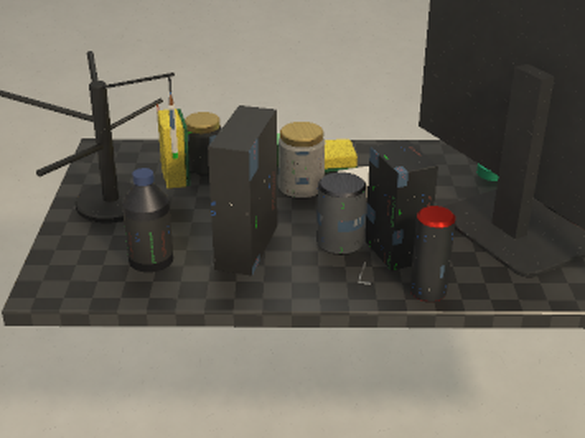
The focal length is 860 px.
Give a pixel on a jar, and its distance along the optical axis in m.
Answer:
(300, 158), 1.434 m

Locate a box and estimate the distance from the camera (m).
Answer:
(243, 188), 1.212 m

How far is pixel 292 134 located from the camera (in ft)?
4.715

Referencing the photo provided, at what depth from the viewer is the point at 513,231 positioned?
135.8cm

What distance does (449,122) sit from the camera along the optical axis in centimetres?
146.9

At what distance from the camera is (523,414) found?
204.0 centimetres

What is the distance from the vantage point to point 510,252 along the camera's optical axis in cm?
132.9

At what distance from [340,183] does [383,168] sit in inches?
3.15

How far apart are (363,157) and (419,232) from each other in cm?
44.7

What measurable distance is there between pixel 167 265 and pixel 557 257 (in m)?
0.594

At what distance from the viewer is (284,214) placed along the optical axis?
1.437m

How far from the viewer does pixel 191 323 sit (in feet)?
4.034

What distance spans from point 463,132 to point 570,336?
1053 mm

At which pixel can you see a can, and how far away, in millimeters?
(341, 213), 1294 millimeters

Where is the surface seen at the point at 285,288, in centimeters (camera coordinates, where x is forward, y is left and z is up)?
(126.3, 1.0, -10.2)

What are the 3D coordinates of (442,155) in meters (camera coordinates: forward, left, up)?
(1.619, -0.281, 0.119)

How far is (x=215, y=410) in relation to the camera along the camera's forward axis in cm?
204.3
